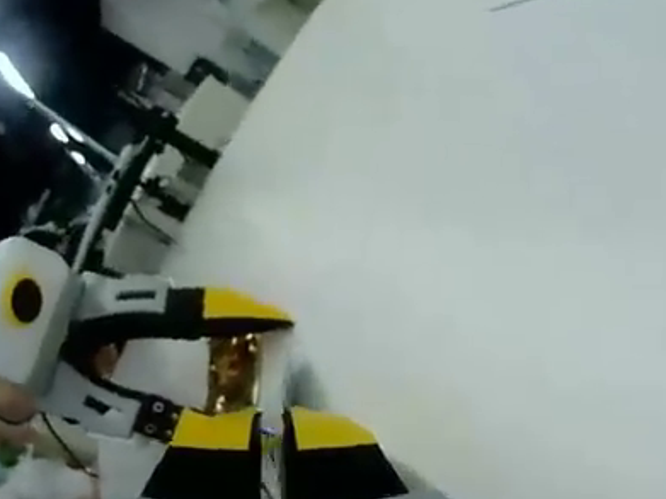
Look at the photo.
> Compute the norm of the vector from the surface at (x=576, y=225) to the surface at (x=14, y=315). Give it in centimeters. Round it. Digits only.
23
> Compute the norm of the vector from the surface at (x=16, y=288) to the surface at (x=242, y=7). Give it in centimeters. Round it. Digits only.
351
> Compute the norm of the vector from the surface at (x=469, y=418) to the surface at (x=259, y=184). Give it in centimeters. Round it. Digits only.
29
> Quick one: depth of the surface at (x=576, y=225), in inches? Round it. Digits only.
4
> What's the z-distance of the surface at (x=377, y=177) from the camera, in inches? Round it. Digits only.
8
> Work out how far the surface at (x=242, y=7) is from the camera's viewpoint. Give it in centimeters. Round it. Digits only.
273
